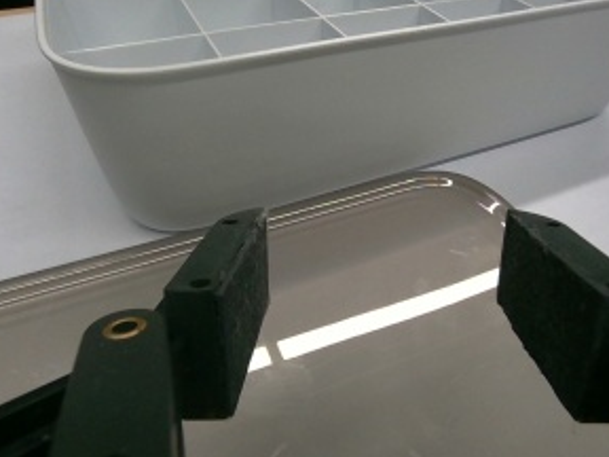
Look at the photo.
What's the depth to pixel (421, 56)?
I'd say 181 millimeters.
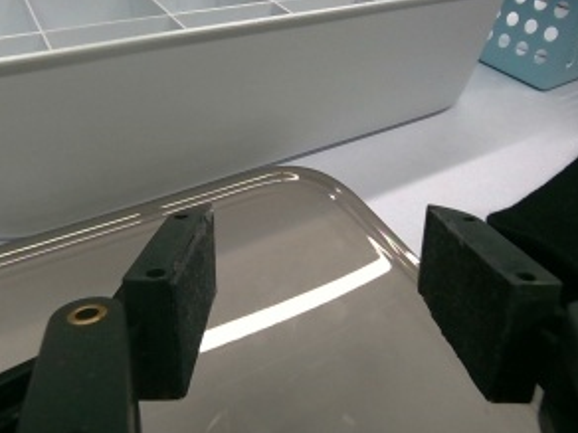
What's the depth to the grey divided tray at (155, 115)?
I'd say 166 millimeters.
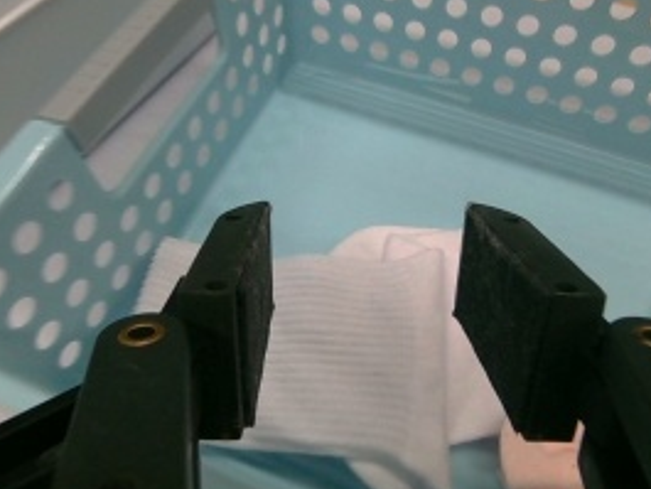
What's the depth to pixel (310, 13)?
I'd say 245 millimeters.
